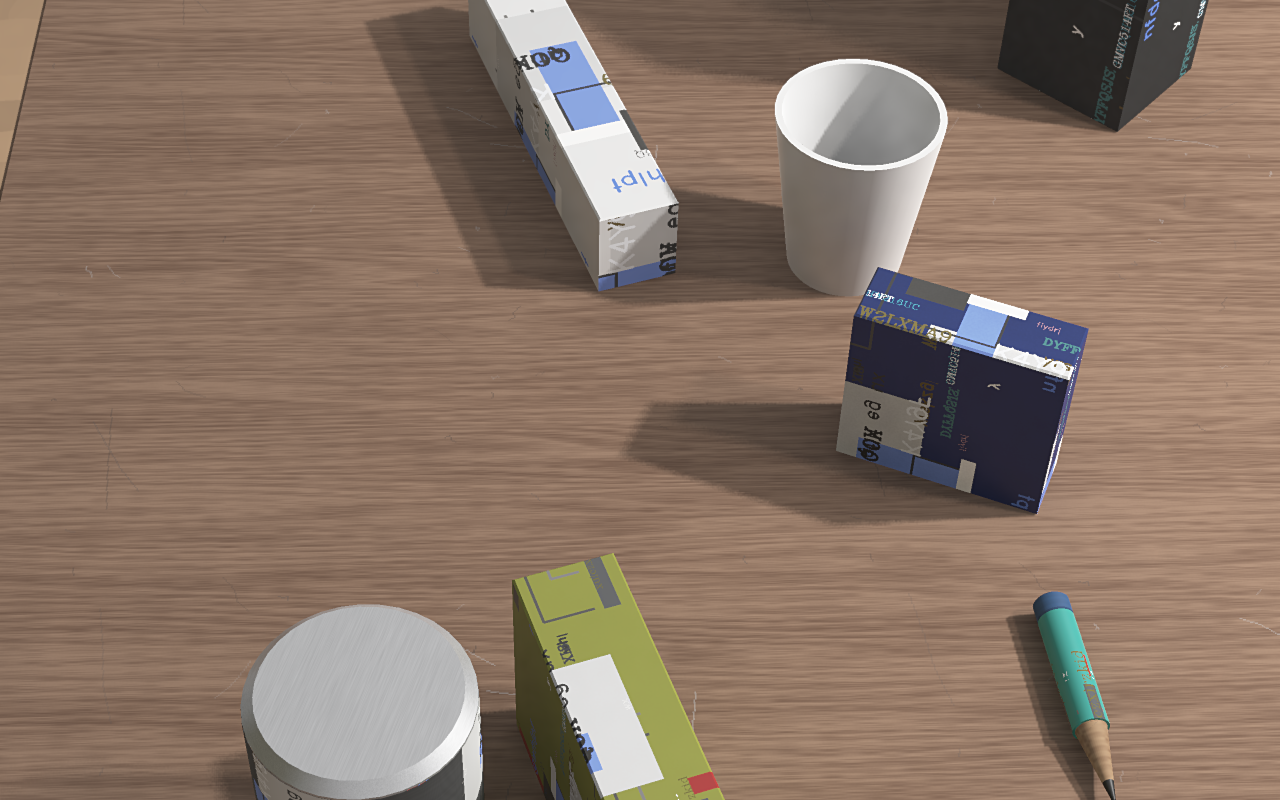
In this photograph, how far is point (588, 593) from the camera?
2.457 feet

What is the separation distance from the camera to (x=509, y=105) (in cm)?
104.5

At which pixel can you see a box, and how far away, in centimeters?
(579, 138), 97.5 centimeters

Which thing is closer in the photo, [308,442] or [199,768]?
[199,768]

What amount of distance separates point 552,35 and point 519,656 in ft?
1.176

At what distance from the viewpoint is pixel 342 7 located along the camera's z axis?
110.4 cm

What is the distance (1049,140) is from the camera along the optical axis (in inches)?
41.24

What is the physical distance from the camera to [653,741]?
70.9cm

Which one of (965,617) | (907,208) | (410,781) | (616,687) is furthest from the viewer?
(907,208)

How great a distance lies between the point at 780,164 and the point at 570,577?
261 millimetres

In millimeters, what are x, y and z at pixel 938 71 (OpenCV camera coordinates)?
(145, -160, 1081)

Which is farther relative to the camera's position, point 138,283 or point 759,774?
point 138,283

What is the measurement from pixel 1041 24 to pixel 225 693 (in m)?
0.499

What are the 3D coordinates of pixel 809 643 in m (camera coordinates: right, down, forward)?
(0.064, 0.093, 0.844)

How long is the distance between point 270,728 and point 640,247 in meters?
0.344

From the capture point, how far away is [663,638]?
84.4 centimetres

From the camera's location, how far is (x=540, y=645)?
2.408 ft

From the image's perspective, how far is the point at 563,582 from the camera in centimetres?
75.2
